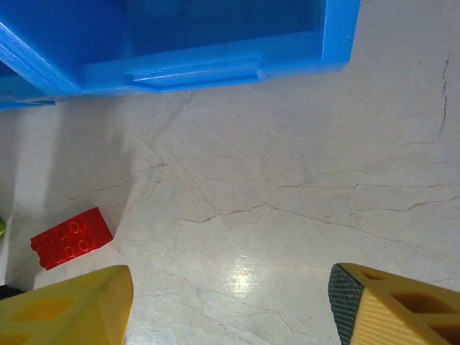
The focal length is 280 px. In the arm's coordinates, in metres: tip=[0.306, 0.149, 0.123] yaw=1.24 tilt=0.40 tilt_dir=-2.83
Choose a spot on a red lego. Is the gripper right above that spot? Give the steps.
Red lego: pixel (85, 233)
Spot straight below the gripper: (269, 201)
Error right in the picture: about -0.145 m
Error up in the picture: about -0.029 m
Picture right, in the arm's axes = (cos(yaw), sin(yaw)) = (cos(1.24), sin(1.24)) = (0.325, 0.946)
Picture up, in the arm's axes = (-sin(yaw), cos(yaw)) = (-0.946, 0.325)
Move = error right * picture right + error up * picture up = -0.145 * (0.325, 0.946) + (-0.029) * (-0.946, 0.325) = (-0.020, -0.147) m
Goal = tip + move = (0.306, 0.149) + (-0.020, -0.147) = (0.286, 0.002) m
Distance to move = sqrt((-0.020)^2 + (-0.147)^2) = 0.148 m
Lined up (within 0.02 m)? 0.148 >= 0.02, so no
